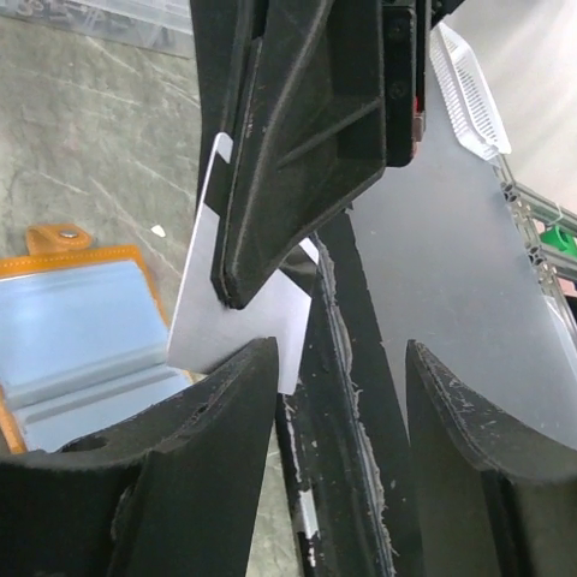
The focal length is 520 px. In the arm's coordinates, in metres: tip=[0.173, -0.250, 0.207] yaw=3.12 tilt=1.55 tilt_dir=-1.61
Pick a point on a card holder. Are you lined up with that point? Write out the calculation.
Card holder: pixel (60, 307)
Where the gripper would land if it went straight down: (114, 500)
Error right in the picture ≈ -0.061 m
Error up in the picture ≈ 0.090 m
Picture right, in the arm's axes = (cos(yaw), sin(yaw)) = (cos(3.12), sin(3.12)) = (-1.000, 0.022)
Picture up, in the arm's axes = (-sin(yaw), cos(yaw)) = (-0.022, -1.000)
Move = error right * picture right + error up * picture up = -0.061 * (-1.000, 0.022) + 0.090 * (-0.022, -1.000) = (0.059, -0.091) m
Target = tip + move = (0.173, -0.250) + (0.059, -0.091) = (0.232, -0.341) m
Length of the move = sqrt(0.059^2 + (-0.091)^2) = 0.108 m
Lined up (within 0.02 m)? 0.108 >= 0.02, so no
